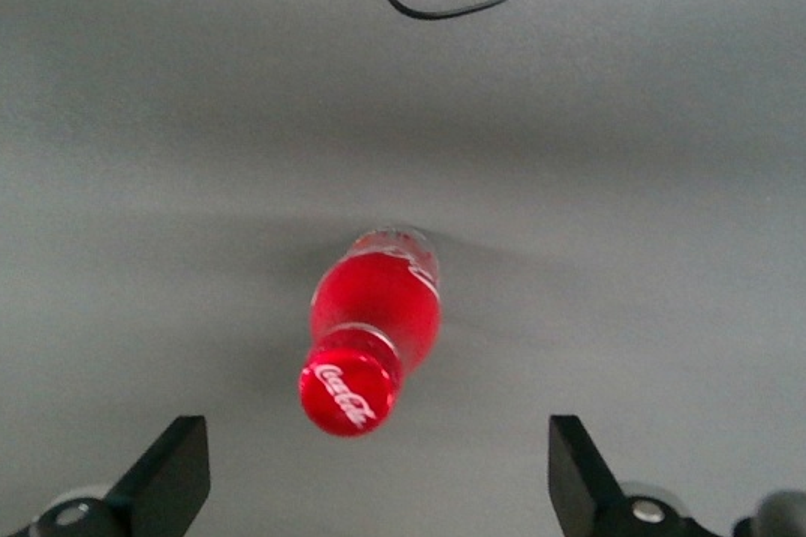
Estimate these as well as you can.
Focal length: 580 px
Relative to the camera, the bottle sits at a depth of 20 centimeters.
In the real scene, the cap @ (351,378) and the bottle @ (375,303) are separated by 5 centimeters, point to point.
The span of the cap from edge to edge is 3 centimeters.
